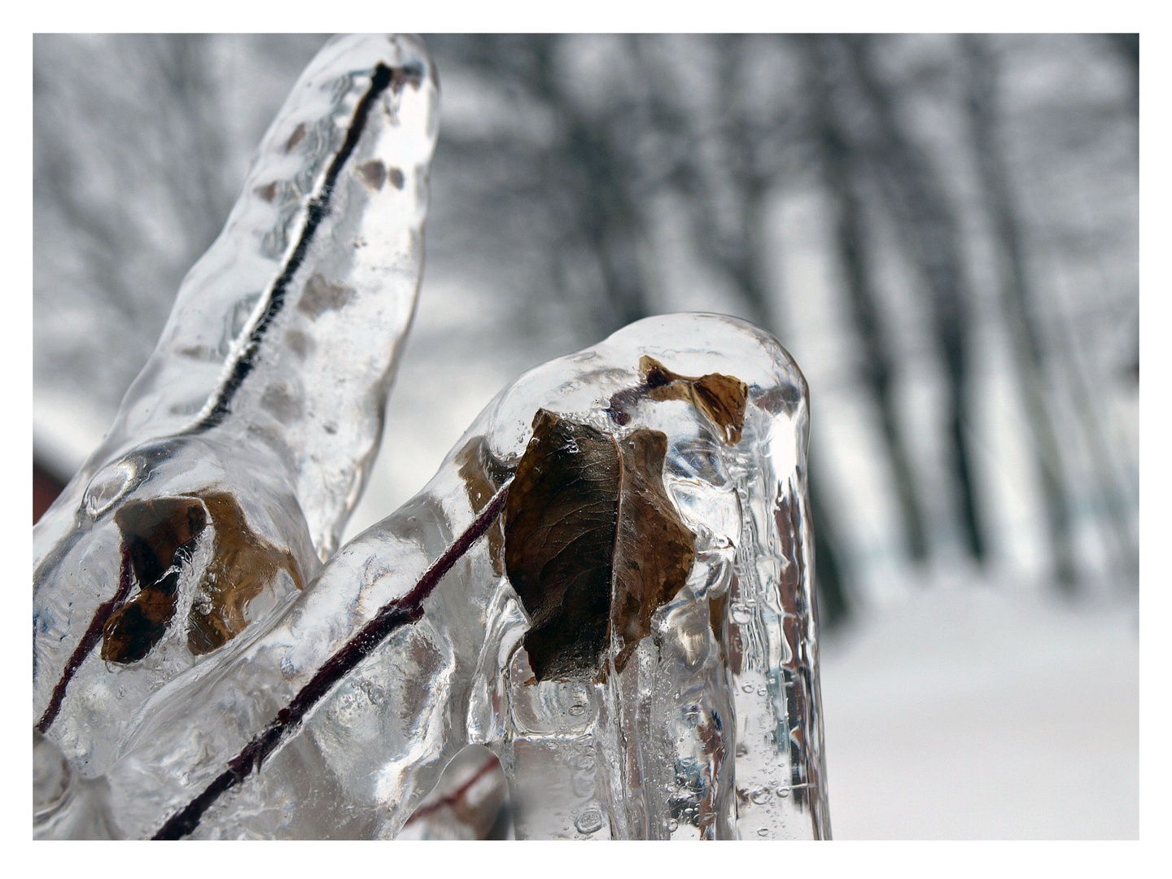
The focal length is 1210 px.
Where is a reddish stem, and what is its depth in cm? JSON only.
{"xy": [334, 673], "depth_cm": 17.3}
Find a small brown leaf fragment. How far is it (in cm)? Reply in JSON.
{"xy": [591, 545], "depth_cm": 17.3}
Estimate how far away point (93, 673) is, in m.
0.204
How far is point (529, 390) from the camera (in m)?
0.178
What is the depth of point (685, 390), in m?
0.178
